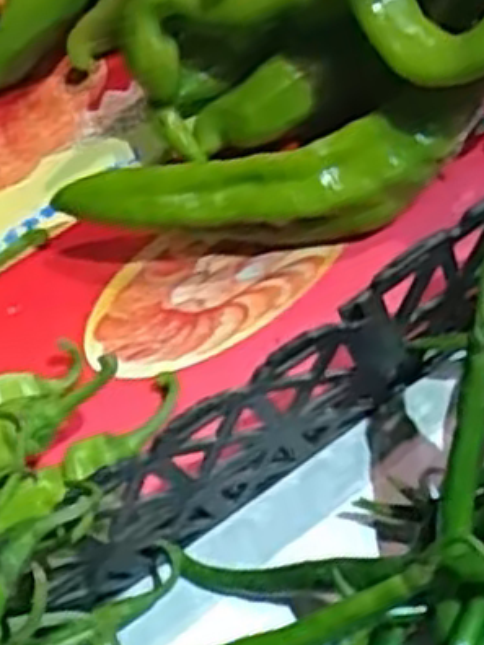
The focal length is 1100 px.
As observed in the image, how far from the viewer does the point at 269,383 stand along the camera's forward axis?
390 millimetres

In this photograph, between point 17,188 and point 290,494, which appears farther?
point 17,188

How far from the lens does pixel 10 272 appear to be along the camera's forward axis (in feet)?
1.856

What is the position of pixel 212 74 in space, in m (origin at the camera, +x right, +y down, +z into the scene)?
(-0.015, -0.124, 0.544)

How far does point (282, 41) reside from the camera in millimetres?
517

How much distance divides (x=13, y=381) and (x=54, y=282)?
0.065 meters

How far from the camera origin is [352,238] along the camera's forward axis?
1.701ft

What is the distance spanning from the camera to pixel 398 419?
47.5 cm

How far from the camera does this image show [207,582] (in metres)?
0.466

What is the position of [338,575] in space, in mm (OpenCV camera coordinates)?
(37, 96, 426)

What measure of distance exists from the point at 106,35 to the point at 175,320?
0.163m

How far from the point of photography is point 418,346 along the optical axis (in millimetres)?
461

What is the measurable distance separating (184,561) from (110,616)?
36 mm

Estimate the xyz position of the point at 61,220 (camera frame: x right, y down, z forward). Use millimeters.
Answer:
(-91, -52, 562)

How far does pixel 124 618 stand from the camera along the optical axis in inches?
18.00

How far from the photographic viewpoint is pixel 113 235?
0.553 metres

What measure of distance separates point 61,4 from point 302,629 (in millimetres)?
349

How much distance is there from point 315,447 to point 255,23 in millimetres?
201

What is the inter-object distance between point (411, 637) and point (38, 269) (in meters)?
0.259
